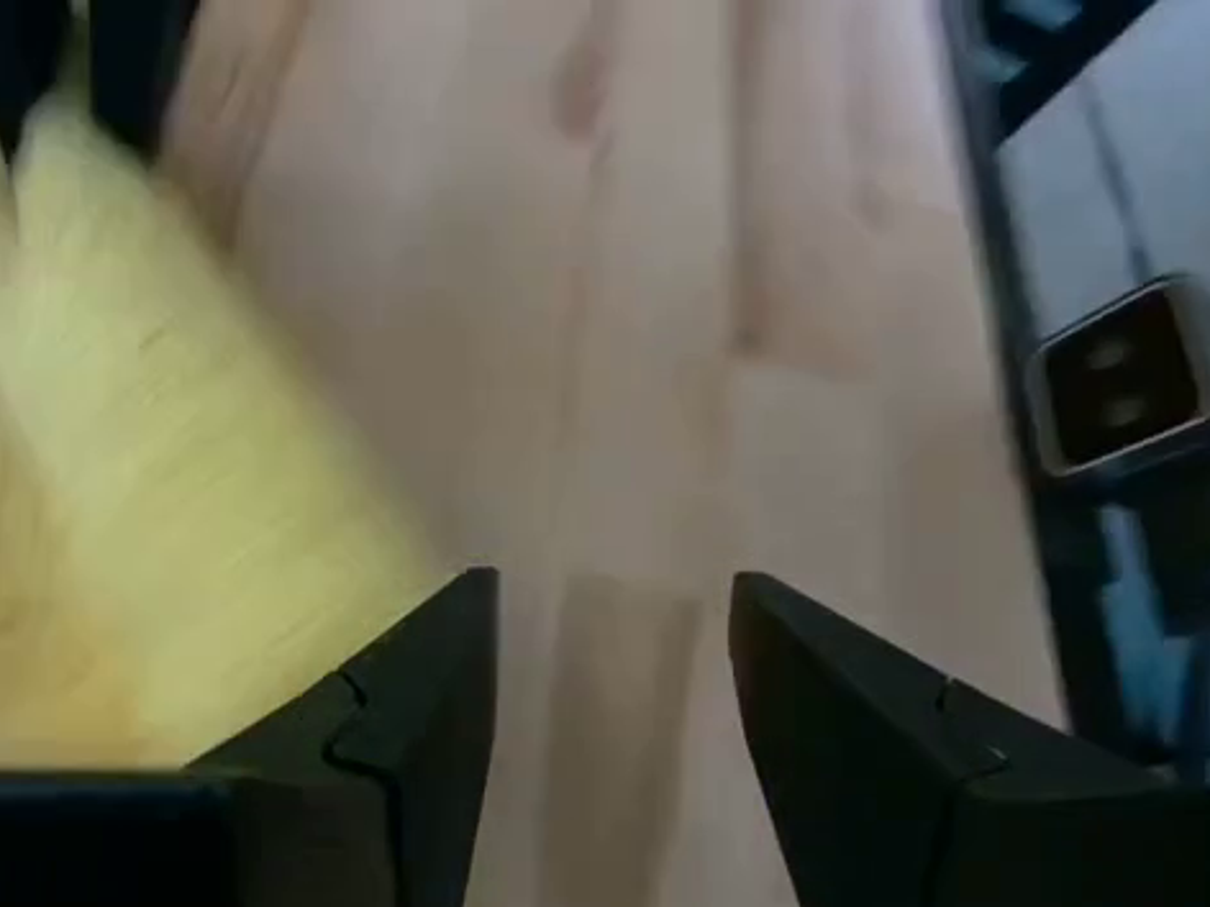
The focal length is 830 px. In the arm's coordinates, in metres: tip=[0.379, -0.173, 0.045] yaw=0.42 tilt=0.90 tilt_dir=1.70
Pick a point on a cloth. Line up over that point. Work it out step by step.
Cloth: pixel (62, 462)
Where the gripper would land: (514, 704)
Gap right in the picture ≈ -0.081 m
Gap up in the picture ≈ 0.030 m
Picture right, in the arm's axes = (cos(yaw), sin(yaw)) = (cos(0.42), sin(0.42)) = (0.913, 0.408)
Picture up, in the arm's axes = (-sin(yaw), cos(yaw)) = (-0.408, 0.913)
Move = gap right * picture right + gap up * picture up = -0.081 * (0.913, 0.408) + 0.030 * (-0.408, 0.913) = (-0.086, -0.006) m
New position = tip + move = (0.379, -0.173) + (-0.086, -0.006) = (0.293, -0.179) m
Length of the move = sqrt((-0.086)^2 + (-0.006)^2) = 0.086 m
Lined up already (within 0.02 m)? 0.086 >= 0.02, so no
